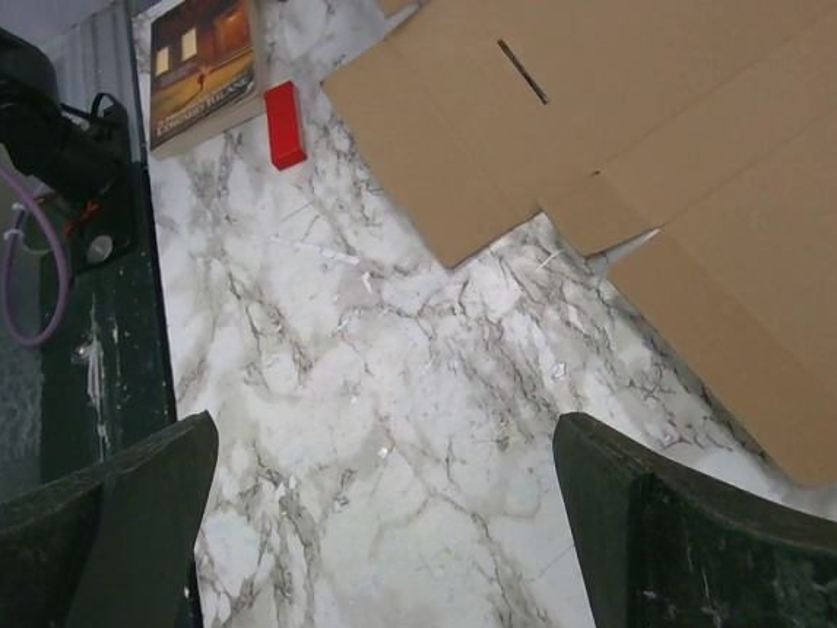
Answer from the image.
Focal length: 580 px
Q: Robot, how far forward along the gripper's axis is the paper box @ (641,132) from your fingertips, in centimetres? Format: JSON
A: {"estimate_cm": 28.8}
